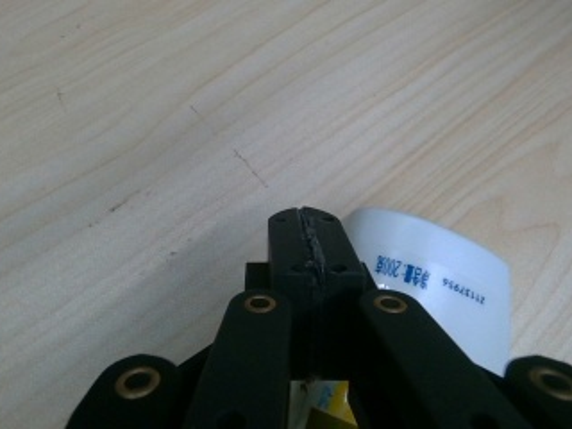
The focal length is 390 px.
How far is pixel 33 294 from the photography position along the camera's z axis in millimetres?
122

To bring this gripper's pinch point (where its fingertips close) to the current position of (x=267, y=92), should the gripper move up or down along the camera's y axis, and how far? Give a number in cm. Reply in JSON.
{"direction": "up", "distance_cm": 5.7}

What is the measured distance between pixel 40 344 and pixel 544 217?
186 mm

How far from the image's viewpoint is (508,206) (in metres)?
0.155

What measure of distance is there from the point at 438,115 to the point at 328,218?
0.093 meters

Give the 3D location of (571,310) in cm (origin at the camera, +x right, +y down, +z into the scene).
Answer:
(10.2, 3.4, 14.4)

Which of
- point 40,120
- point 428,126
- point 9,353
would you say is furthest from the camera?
point 428,126

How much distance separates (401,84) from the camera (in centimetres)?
16.7

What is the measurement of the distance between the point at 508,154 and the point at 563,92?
0.046 meters

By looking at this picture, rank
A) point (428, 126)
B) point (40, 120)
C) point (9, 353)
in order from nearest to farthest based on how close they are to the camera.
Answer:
point (9, 353), point (40, 120), point (428, 126)

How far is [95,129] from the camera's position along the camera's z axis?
14.3 cm

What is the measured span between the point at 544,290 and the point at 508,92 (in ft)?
0.282

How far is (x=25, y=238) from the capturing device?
5.01 inches

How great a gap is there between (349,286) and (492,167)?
0.370 ft

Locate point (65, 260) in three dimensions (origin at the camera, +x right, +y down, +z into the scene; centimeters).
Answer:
(-7.4, 1.5, 12.7)

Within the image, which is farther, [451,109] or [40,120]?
[451,109]

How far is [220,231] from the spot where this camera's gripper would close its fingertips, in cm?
3.5

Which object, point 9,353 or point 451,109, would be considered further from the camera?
point 451,109

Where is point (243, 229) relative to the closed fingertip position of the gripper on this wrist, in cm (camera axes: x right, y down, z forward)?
(-1.9, -0.2, 2.4)

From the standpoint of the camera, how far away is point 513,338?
13.8 centimetres

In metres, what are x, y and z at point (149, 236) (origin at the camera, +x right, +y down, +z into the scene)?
(-0.048, 0.008, 0.133)

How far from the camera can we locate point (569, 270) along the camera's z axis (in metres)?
0.149

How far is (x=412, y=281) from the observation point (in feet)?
0.397

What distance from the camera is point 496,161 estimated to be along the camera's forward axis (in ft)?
0.526

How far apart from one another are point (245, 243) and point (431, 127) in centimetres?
9.1

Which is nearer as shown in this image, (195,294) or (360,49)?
(195,294)

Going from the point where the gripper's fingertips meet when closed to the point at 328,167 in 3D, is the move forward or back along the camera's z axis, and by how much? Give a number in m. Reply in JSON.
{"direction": "forward", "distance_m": 0.036}
